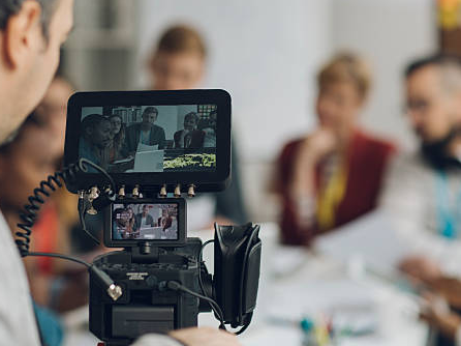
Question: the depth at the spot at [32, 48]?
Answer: Roughly 1.6 m

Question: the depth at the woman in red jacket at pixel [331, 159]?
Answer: Roughly 3.5 m

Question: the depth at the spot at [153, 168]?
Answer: Roughly 1.6 m

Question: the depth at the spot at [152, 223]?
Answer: Roughly 1.6 m

